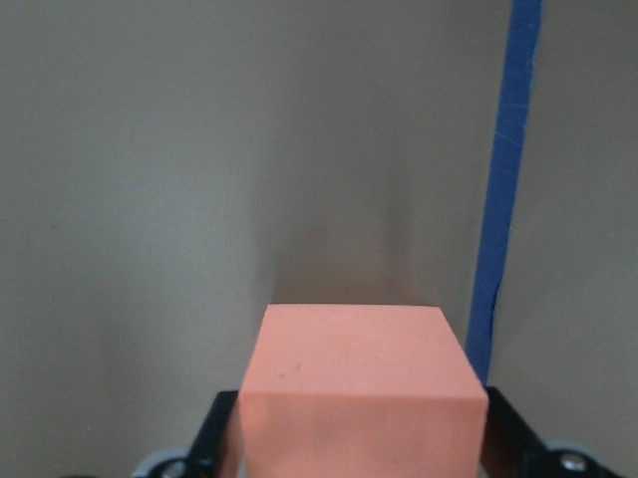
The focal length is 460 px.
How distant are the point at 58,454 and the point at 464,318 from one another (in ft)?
0.567

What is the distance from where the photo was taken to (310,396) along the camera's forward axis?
11.1 cm

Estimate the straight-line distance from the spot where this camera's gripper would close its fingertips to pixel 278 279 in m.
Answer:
0.052

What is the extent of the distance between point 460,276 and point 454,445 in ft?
0.220

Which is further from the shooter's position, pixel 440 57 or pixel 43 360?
pixel 43 360

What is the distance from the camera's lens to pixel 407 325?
0.494 feet

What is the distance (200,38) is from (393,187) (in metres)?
0.080

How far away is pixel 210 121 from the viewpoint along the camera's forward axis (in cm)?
15.6

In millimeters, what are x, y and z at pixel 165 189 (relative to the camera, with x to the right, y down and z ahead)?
(-54, -18, 162)

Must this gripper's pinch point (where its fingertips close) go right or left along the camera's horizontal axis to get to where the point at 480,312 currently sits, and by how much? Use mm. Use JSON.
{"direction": "right", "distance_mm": 47}

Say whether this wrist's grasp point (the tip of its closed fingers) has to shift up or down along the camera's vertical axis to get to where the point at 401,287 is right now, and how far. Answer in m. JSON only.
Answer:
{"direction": "up", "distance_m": 0.041}

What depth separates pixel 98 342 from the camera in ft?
0.581

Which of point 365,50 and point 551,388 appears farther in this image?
point 551,388

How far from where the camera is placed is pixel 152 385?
181 mm

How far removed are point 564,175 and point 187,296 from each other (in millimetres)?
140

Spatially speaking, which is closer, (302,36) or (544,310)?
(302,36)

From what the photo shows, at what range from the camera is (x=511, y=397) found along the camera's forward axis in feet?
0.584

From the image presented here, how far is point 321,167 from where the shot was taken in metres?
0.159

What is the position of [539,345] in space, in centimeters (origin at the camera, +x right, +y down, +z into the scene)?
(8.2, 3.9, 17.3)

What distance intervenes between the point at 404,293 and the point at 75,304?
0.403ft

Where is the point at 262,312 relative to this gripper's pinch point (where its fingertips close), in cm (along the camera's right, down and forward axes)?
(-3.4, -3.1, 1.2)

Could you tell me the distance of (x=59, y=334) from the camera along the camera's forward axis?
0.177 meters

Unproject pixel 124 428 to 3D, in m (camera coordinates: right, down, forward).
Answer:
(-0.079, 0.076, 0.186)

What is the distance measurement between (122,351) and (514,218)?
153 millimetres

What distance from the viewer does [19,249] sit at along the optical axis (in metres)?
0.169
